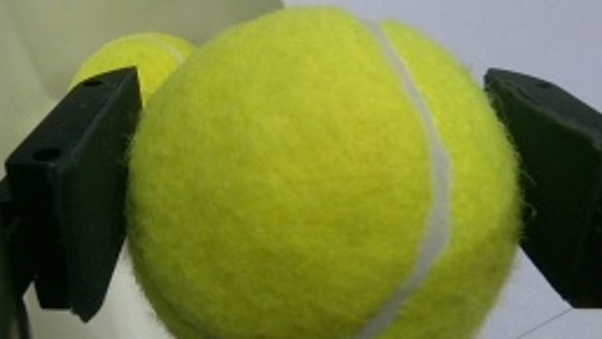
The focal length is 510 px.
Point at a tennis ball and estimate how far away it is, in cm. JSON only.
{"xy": [323, 199], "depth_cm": 7.2}
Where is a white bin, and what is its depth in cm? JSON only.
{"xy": [29, 24], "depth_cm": 20.7}
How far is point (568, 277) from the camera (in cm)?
8.4
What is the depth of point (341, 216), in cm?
7.2
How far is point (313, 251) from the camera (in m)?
0.072
